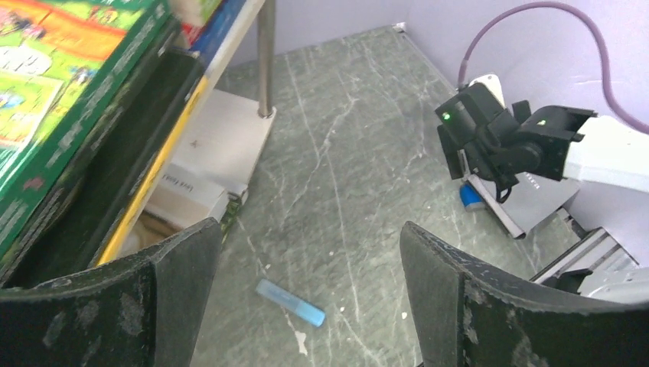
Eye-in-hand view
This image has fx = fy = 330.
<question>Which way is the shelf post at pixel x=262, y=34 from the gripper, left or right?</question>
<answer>Should be left.</answer>
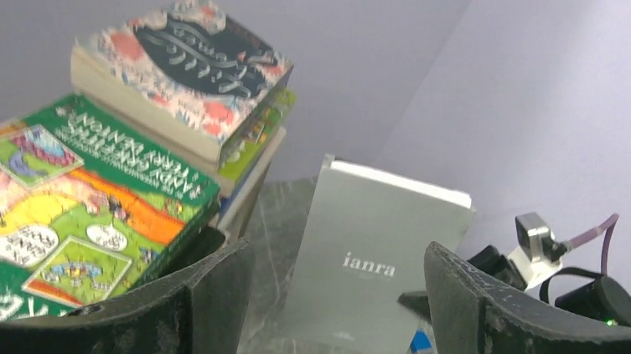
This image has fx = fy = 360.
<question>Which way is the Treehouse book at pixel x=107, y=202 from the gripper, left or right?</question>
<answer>Should be left.</answer>
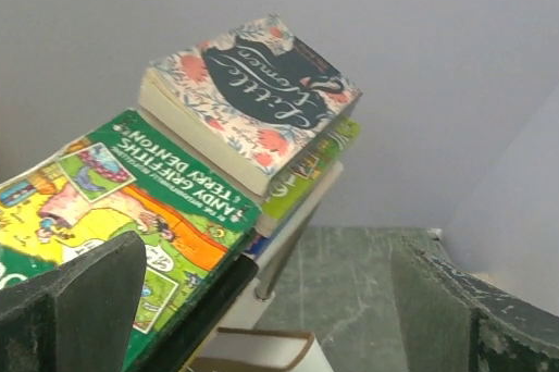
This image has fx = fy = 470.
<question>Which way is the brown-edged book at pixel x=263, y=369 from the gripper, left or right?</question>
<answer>Should be left.</answer>
